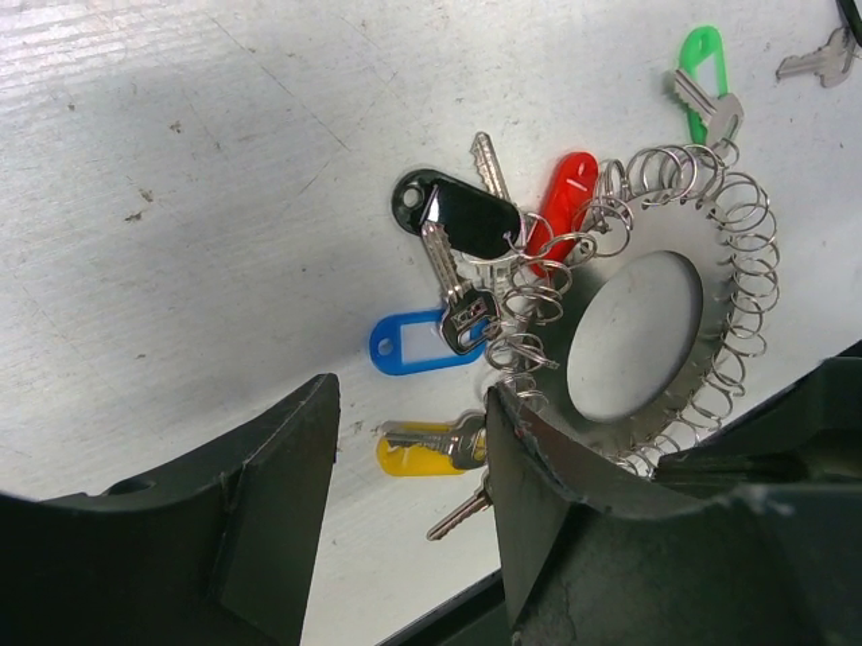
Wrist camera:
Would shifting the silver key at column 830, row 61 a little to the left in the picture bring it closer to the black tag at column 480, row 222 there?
yes
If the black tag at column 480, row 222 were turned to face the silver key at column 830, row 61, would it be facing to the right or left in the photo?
right
